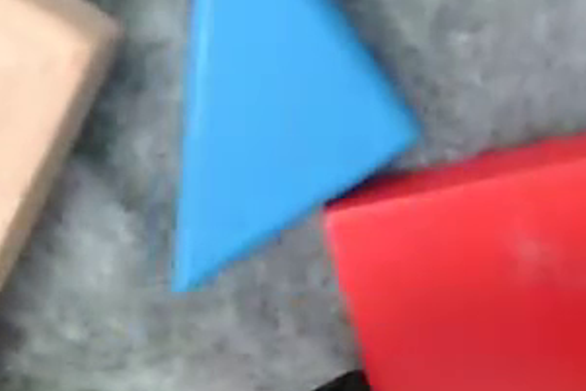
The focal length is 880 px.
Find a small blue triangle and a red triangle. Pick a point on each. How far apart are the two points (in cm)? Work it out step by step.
Small blue triangle: at (296, 115), depth ~ 9.1 cm
Red triangle: at (542, 288), depth ~ 10.0 cm
Difference in the image plane ~ 3.2 cm
Depth difference = 10.0 - 9.1 = 0.9 cm
Straight-line distance = sqrt(difference in the image plane**2 + depth difference**2) = sqrt(3.2**2 + 0.9**2) = 3.3 cm
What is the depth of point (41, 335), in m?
0.112
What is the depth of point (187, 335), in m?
0.112
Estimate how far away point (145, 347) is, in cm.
11.3
